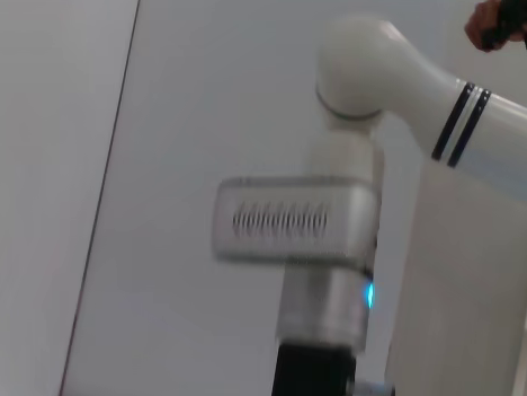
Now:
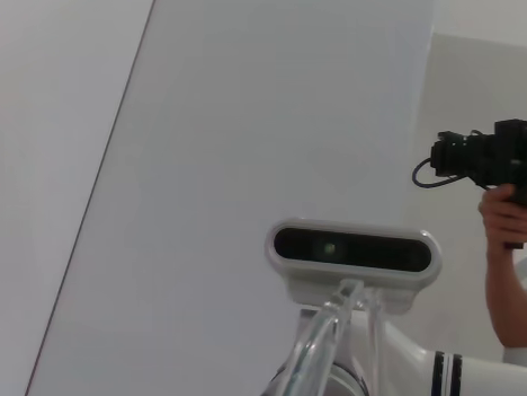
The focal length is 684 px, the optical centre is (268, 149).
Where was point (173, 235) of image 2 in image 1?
[218, 71]
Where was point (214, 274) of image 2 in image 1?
[260, 108]
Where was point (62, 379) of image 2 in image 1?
[127, 208]
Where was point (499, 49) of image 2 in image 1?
out of view
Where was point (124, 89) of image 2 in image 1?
out of view
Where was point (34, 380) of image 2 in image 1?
[101, 210]
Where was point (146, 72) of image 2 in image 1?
out of view
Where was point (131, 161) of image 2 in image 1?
out of view
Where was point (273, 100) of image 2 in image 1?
out of view
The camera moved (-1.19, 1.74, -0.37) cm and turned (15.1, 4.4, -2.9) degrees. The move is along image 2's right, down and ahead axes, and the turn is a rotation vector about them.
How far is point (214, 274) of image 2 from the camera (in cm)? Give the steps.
In image 1: (260, 108)
Lens distortion: small
With the camera's turn undone = (260, 108) rotated by (-15.1, -4.4, 2.9) degrees = (204, 289)
Shift in y = 289 - 274 = 15 px
Pixels from centre = 289 - 149 = 140 px
Depth = (focal length · move down - pixels from centre · move ahead) / shift = (684 · 1.74 - 140 · (-0.37)) / 15 = (1190.16 - (-51.8)) / 15 = 1241.96 / 15 = 82.8 cm
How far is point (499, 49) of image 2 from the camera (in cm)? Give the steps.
In image 1: out of view, so can't triangulate
Depth ≈ 189.4 cm
